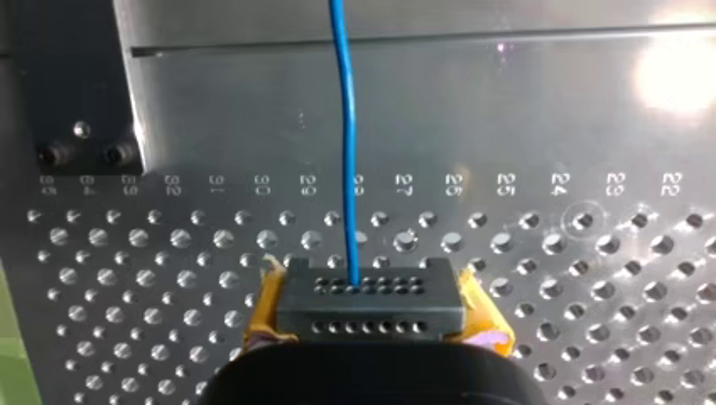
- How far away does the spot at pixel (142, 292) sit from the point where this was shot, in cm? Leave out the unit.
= 24.1
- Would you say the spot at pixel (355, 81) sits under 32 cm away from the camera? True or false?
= True
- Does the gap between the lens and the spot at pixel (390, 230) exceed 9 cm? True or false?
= True
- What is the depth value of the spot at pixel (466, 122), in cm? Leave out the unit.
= 19.5
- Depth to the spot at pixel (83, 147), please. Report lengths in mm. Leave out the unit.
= 216
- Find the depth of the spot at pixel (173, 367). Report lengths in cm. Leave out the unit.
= 25.3
